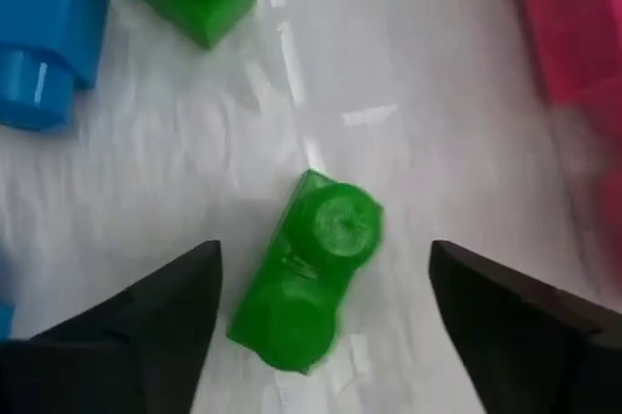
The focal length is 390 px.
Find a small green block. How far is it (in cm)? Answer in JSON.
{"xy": [313, 270], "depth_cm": 12.1}
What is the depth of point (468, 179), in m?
0.17
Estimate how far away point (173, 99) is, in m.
0.15
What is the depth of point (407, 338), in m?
0.15
